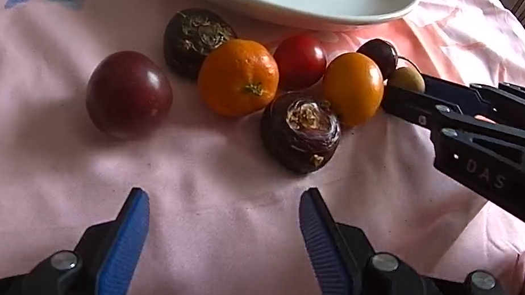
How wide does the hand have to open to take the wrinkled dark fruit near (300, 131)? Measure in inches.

1.5in.

